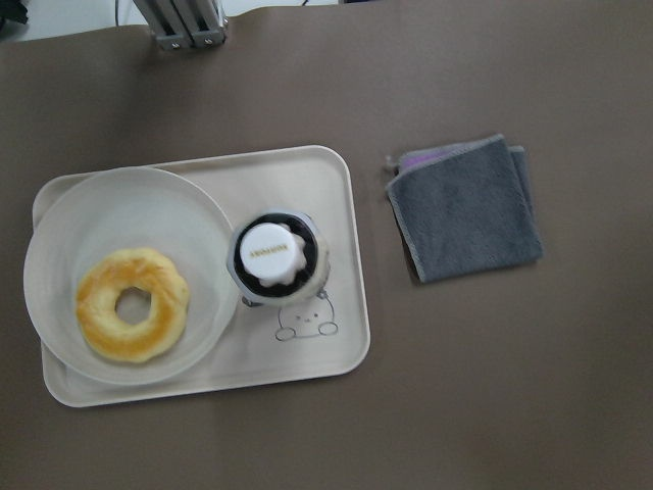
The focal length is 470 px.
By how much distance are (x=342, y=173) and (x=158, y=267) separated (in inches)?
7.69

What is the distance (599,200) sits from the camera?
1.531 ft

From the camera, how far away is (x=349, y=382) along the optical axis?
17.72 inches

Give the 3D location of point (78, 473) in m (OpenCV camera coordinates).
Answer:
(-0.235, 0.216, 0.442)

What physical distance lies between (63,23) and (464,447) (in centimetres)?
67.3

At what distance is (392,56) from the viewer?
18.96 inches

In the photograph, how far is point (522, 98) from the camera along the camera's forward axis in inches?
18.79

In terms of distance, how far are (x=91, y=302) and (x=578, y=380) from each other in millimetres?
460

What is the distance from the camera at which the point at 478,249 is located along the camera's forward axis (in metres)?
0.453

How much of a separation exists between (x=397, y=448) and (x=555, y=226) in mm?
264

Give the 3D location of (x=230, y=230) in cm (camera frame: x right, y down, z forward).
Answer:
(-9.2, -1.2, 44.2)

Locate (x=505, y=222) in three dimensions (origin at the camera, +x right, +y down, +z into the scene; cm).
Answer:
(17.1, -2.1, 45.5)

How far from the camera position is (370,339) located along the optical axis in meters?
0.454

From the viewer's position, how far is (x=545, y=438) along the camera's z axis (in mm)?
445

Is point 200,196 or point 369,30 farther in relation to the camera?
point 369,30

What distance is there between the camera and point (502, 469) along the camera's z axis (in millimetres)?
442

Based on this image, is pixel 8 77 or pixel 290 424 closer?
pixel 290 424

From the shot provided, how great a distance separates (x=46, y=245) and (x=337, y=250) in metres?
0.274

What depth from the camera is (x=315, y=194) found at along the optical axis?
467 millimetres

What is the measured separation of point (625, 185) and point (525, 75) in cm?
14.8
